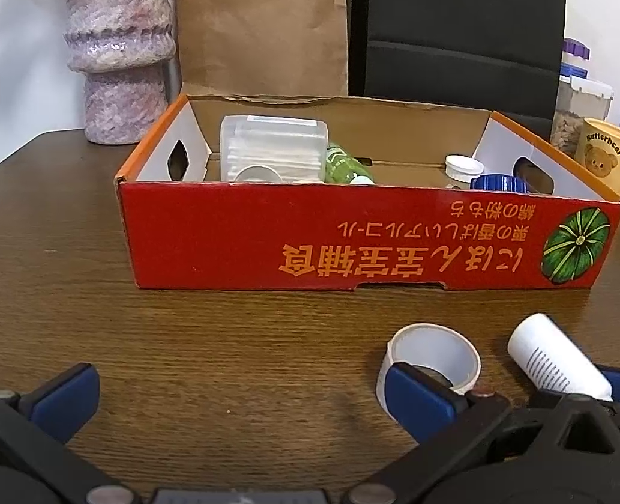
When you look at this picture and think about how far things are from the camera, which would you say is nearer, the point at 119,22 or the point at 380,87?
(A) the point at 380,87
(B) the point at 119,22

B

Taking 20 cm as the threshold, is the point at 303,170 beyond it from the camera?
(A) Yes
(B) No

A

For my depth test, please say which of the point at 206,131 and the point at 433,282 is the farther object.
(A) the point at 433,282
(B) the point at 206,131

B

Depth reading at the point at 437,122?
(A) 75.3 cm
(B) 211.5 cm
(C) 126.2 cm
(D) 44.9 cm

D

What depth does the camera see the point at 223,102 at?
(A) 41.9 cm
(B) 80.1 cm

A

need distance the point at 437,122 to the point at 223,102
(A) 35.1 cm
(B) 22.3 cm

B

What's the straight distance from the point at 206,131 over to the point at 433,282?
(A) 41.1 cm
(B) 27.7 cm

B

